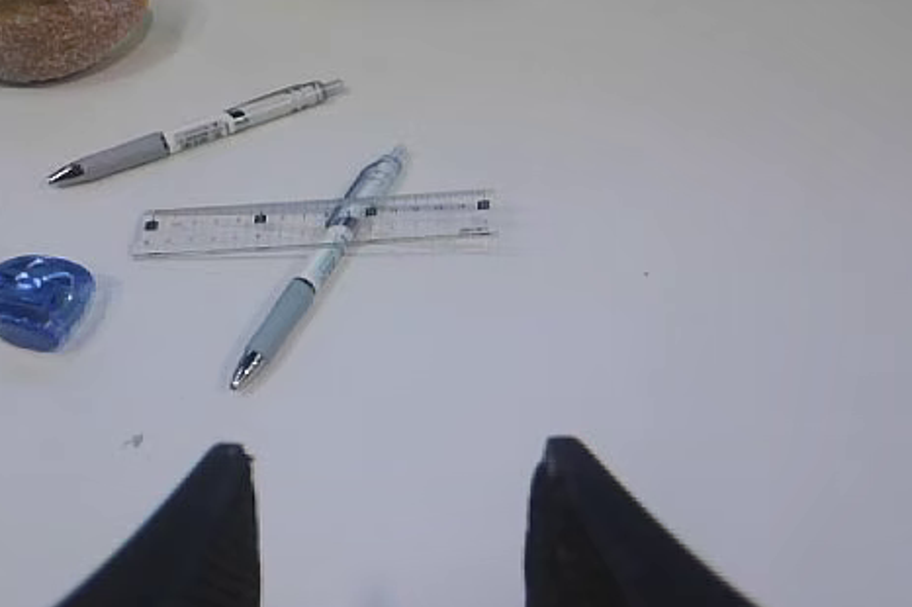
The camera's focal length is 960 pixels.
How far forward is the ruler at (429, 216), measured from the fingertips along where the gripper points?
around 301 mm

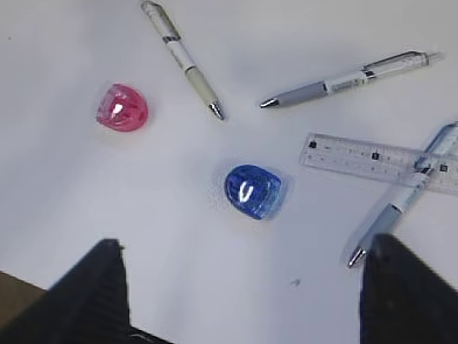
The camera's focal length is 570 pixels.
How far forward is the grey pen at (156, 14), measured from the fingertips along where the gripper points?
around 414 mm

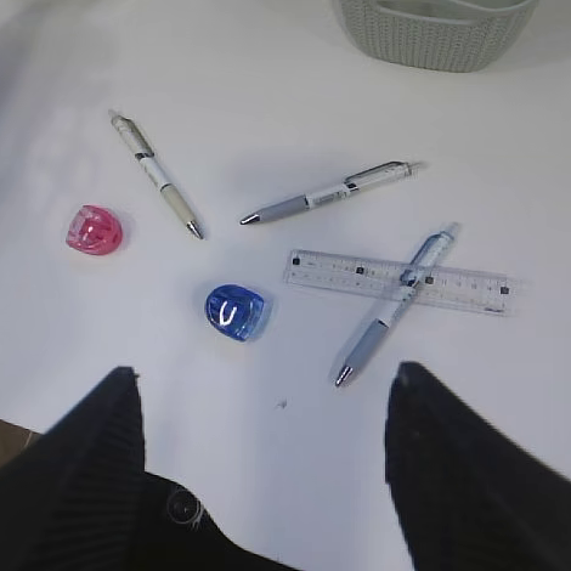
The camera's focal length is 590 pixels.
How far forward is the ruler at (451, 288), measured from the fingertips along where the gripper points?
around 277 mm

